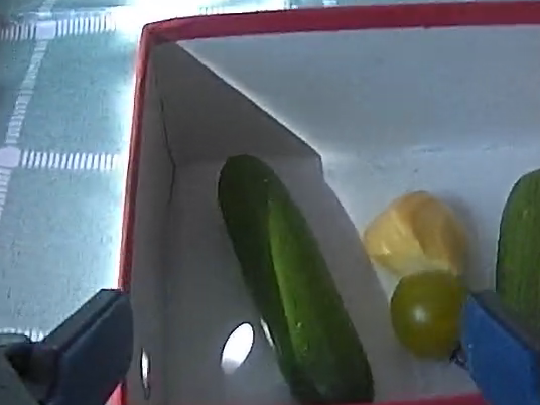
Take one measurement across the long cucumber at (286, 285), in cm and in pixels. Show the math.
Real size ≈ 3.3 cm
Edges: (252, 300), (327, 268)
Size in the image = √((327 - 252)² + (300 - 268)²) = 82 px
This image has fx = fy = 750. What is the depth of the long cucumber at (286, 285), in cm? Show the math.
Depth = focal length × real size / size in the image = 750 × 3.3 / 82 = 30.2 cm
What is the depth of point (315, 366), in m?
0.267
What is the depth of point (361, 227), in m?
0.348
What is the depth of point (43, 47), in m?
0.436
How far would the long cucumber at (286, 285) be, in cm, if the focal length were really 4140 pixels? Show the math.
Depth = focal length × real size / size in the image = 4140 × 3.3 / 82 = 166.6 cm
